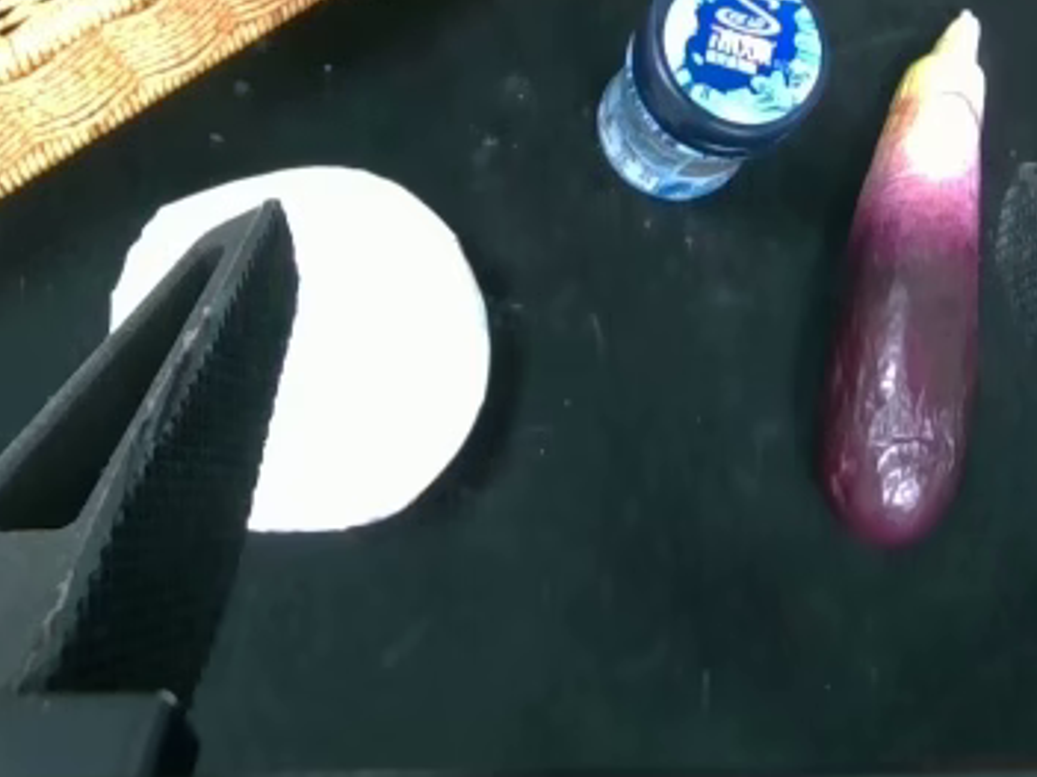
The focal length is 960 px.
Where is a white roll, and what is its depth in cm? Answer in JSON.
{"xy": [367, 341], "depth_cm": 26.9}
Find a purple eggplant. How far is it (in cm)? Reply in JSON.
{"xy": [908, 314], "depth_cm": 26.9}
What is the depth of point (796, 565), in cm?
29.2
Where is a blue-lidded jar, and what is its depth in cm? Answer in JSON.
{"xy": [719, 72], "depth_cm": 22.8}
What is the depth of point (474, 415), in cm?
28.1
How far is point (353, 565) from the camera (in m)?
0.279
